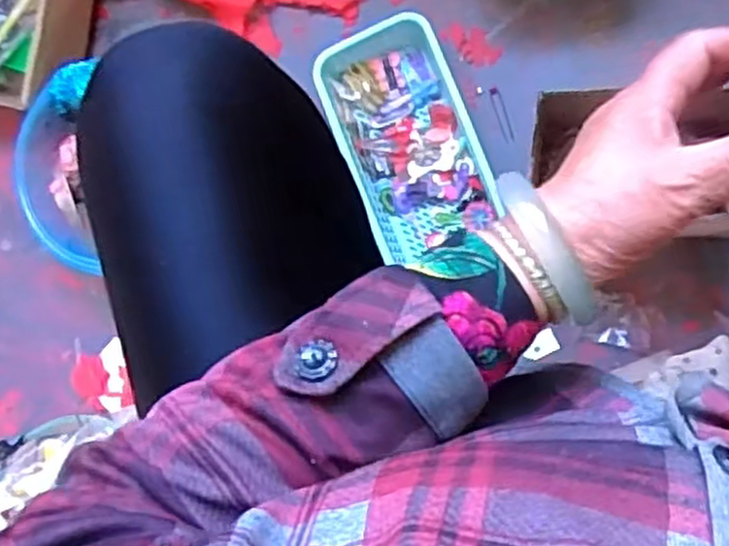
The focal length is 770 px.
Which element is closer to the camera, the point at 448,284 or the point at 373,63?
the point at 448,284

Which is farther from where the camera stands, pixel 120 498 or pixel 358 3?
pixel 358 3

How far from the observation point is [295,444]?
0.30m

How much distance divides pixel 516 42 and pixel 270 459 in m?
0.62

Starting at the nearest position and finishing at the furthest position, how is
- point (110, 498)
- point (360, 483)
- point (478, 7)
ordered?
1. point (360, 483)
2. point (110, 498)
3. point (478, 7)

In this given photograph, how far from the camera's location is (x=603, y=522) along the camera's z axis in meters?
0.20

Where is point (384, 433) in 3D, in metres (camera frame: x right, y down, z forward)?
(0.009, 0.065, 0.307)

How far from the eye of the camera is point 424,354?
302 millimetres

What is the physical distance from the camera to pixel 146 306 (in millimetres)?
410

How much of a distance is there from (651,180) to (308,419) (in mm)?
163

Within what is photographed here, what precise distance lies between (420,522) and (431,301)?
0.371 feet

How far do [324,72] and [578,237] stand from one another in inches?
21.90

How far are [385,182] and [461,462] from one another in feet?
1.96

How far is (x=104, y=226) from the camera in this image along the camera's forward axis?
1.333 ft

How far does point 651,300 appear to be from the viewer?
730mm

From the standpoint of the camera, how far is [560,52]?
2.603 feet

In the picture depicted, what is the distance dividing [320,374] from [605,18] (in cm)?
62.5

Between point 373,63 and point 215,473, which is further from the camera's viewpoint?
point 373,63

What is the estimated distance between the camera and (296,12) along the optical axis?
84.3 centimetres

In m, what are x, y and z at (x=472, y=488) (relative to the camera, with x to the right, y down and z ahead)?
(0.032, 0.063, 0.220)

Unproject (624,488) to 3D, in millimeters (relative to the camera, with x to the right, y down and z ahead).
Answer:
(77, 64, 218)

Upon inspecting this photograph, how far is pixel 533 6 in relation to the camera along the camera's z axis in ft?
2.61

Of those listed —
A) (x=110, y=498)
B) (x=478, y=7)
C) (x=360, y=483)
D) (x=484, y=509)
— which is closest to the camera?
(x=484, y=509)
